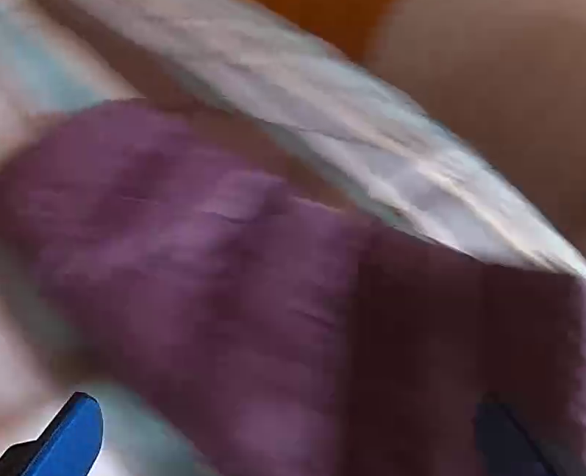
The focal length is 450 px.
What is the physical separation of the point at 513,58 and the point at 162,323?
1.35m

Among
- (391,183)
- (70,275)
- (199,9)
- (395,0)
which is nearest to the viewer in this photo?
(70,275)

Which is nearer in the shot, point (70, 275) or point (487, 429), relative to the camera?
point (487, 429)

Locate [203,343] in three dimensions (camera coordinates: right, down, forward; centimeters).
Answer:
(-3.6, 4.2, 17.4)

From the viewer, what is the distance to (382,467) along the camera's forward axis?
15.4 cm

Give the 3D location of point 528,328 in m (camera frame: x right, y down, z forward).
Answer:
(0.096, 0.035, 0.164)

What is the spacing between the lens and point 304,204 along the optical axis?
9.28 inches

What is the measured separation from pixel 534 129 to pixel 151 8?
3.813 feet

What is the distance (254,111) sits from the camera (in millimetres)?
332

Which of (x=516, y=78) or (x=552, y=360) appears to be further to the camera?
(x=516, y=78)

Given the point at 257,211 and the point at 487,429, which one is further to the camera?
the point at 257,211

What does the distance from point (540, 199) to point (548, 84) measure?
356 mm

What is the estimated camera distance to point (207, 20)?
0.45 meters

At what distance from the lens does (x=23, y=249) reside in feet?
0.61

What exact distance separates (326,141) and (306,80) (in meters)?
0.10

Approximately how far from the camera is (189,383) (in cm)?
16.4

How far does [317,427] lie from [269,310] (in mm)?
53

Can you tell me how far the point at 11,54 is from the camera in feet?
1.04

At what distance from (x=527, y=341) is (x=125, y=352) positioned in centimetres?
16.1

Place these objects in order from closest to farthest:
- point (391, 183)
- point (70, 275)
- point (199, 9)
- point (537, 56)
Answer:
point (70, 275) < point (391, 183) < point (199, 9) < point (537, 56)

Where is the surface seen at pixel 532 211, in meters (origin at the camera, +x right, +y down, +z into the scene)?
(0.214, -0.027, 0.365)

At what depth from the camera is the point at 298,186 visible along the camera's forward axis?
0.28 m

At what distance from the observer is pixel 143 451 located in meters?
0.15
